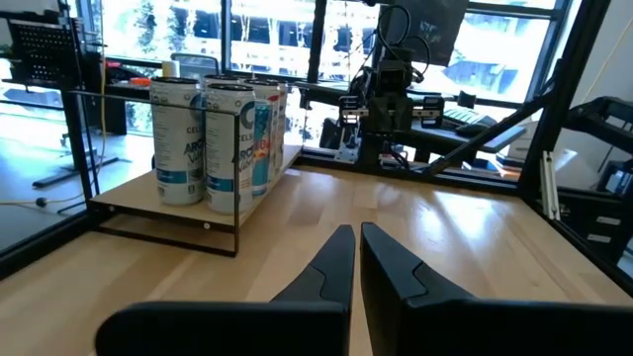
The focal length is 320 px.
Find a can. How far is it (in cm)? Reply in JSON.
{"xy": [229, 97], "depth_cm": 34.7}
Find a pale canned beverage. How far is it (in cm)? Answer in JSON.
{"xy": [267, 87], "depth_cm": 43.4}
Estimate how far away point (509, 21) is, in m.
2.985
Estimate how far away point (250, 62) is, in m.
3.278
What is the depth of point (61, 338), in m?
0.265
